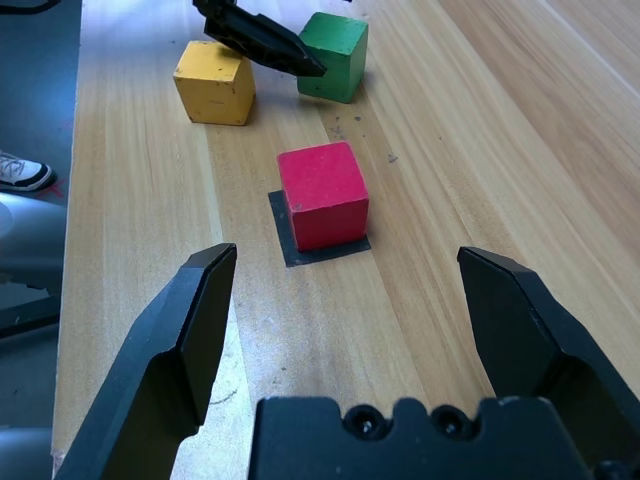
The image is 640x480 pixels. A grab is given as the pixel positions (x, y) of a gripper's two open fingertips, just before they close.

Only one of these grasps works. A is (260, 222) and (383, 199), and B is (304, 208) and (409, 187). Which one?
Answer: A

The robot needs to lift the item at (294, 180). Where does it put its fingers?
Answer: [[267, 219], [374, 197]]

